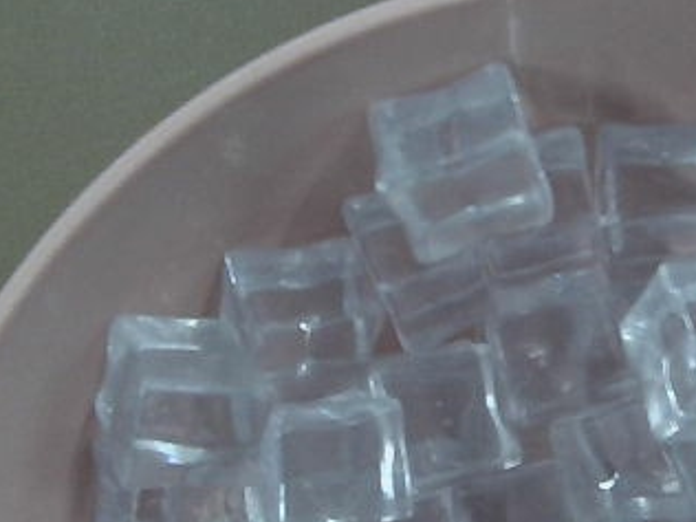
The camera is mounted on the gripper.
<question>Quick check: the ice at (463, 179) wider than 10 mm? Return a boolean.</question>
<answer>true</answer>
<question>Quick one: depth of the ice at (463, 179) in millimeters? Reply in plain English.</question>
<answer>The z-distance from the camera to the ice at (463, 179) is 162 mm.</answer>
